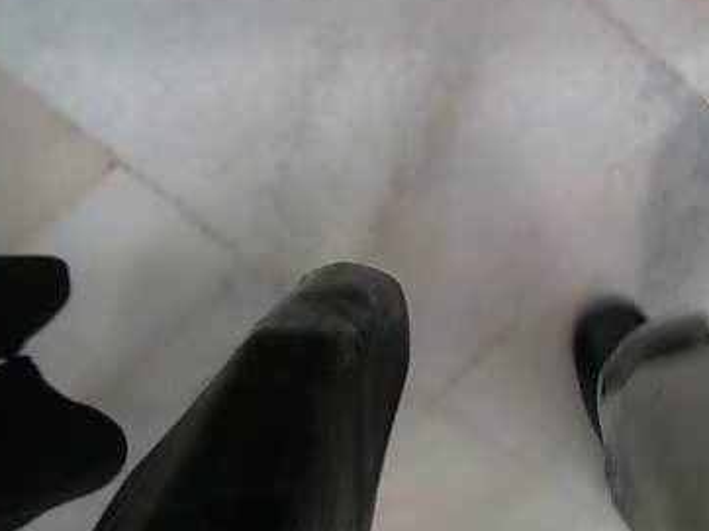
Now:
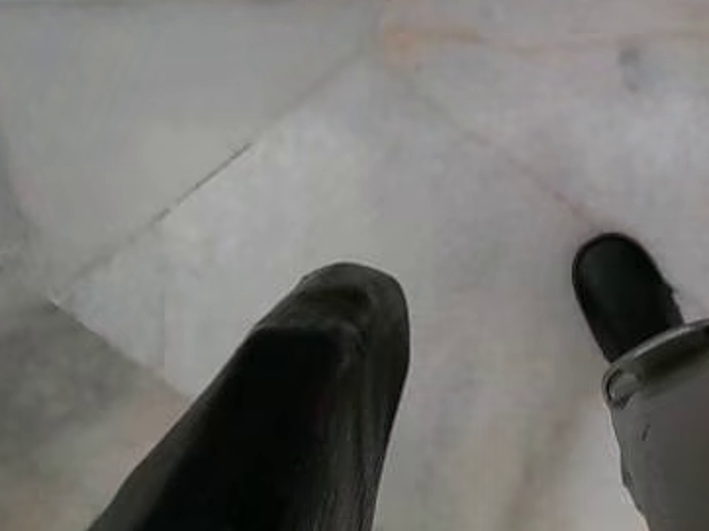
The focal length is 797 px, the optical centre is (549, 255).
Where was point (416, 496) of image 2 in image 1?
[269, 204]
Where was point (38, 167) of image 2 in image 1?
out of view
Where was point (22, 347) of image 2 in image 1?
out of view
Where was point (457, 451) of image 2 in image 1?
[318, 154]
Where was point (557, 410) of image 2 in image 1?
[431, 112]
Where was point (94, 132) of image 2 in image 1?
out of view
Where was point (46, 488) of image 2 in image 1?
out of view
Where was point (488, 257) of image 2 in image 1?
out of view
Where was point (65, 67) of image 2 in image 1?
out of view
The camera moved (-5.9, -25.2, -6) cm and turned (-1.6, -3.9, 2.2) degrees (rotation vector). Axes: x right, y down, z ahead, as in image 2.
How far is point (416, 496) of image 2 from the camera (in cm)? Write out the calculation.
Same point in image 1: (269, 204)
Lens distortion: small
Corrected for the turn = (269, 204) rotated by (1.6, 3.9, -2.2) degrees = (326, 192)
Parallax in y = 192 - 496 = -304 px
Pixels from centre = 192 - 255 = -63 px
Depth = (focal length * move down - pixels from centre * move ahead) / parallax = (797 * (-25.2) - (-63) * (-6)) / (-304) = (-20084.4 - 378) / (-304) = -20462.4 / (-304) = 67.3 cm
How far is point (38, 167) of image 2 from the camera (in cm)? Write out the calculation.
Same point in image 1: out of view, so can't triangulate
Depth ~ 63.7 cm
